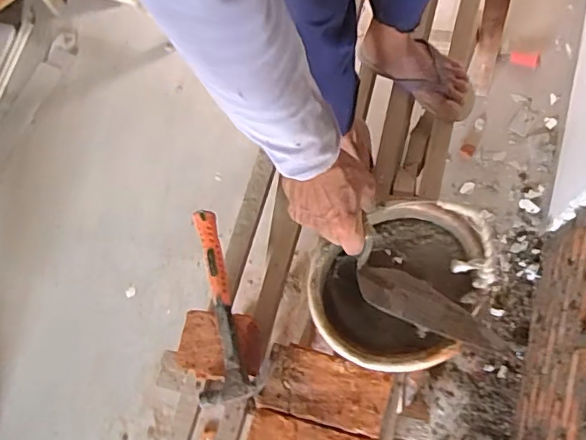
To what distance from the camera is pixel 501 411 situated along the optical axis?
5.004 feet

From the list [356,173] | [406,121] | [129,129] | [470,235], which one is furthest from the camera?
[129,129]

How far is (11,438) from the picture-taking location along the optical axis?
5.516 feet

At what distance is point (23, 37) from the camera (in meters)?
2.159

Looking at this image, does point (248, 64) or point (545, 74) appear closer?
point (248, 64)

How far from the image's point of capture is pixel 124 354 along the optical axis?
1753mm

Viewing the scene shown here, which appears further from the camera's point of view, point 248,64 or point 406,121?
point 406,121

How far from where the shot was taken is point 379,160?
96.4 cm

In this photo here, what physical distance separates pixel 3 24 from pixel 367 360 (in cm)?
213.4

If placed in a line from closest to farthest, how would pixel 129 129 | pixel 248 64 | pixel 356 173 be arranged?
pixel 248 64 < pixel 356 173 < pixel 129 129

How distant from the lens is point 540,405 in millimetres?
1290

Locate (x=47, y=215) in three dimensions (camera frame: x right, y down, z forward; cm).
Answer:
(-85.8, -1.2, 190.9)

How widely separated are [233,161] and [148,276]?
496mm

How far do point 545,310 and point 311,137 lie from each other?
124.8 centimetres

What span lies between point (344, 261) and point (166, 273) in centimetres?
116.0

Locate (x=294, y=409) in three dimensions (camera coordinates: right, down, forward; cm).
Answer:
(0.3, 28.3, 77.0)

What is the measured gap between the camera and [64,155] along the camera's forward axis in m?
1.969

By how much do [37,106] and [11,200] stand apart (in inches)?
14.74

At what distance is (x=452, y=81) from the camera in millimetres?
955

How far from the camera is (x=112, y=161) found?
195.7 centimetres

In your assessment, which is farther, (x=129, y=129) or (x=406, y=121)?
(x=129, y=129)

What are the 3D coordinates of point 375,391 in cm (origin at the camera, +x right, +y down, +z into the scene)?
(12.4, 25.7, 76.7)

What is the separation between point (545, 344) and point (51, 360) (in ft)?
5.064
